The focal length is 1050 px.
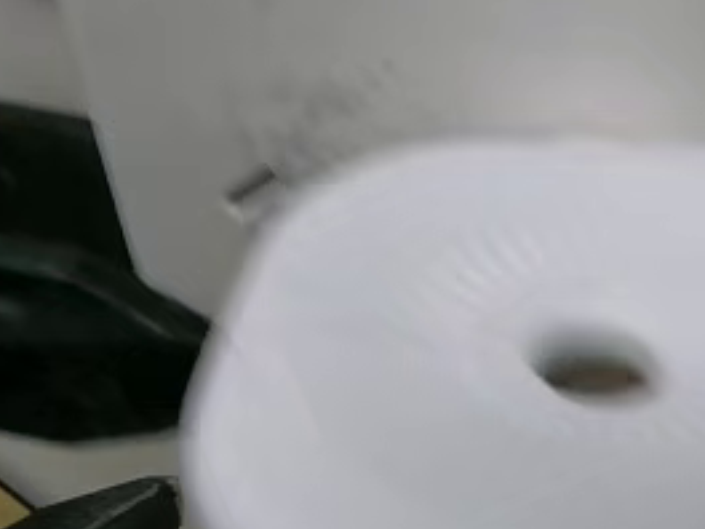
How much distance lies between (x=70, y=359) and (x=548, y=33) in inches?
2.54

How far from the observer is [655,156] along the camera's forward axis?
9.4 centimetres

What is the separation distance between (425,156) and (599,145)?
0.054ft

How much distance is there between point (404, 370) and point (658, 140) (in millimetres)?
42

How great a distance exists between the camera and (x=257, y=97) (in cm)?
10.9

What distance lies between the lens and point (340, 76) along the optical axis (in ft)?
0.35

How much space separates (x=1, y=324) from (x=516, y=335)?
0.225 feet

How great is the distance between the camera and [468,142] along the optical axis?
0.346ft

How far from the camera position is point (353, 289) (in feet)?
0.27

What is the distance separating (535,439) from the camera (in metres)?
0.07

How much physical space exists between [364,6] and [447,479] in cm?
5.1

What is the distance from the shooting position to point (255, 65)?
0.351 feet

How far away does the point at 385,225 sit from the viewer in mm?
89

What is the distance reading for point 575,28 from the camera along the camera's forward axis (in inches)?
3.87

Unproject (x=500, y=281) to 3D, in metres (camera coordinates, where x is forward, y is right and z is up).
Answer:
(0.083, 0.012, -0.002)

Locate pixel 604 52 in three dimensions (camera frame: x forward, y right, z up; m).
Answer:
(0.099, 0.024, 0.020)

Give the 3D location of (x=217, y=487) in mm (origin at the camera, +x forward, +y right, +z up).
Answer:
(75, -10, -16)
